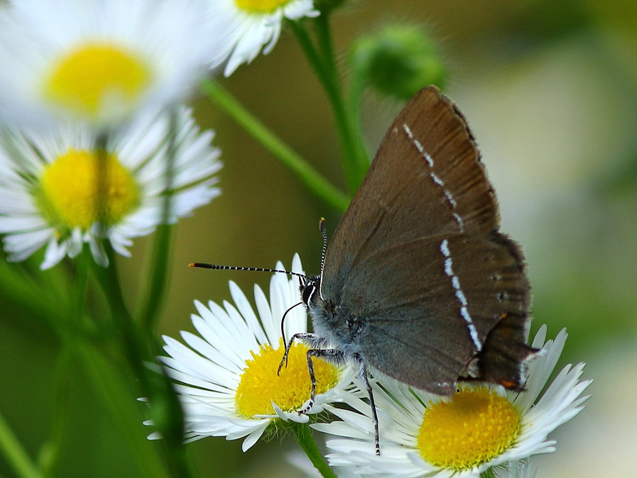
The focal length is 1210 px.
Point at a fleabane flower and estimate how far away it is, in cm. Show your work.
Position in the image: (247, 366)
Edge pixels: (151, 438), (306, 317)
Apparent size = sqrt((306 - 151)^2 + (438 - 317)^2) = 197 px
Actual size ≈ 1.2 cm
Distance from the camera = focal length * actual size / apparent size = 1210 * 1.2 / 197 = 7.4 cm
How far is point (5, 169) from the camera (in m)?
0.072
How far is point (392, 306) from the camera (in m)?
0.075
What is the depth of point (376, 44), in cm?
8.8
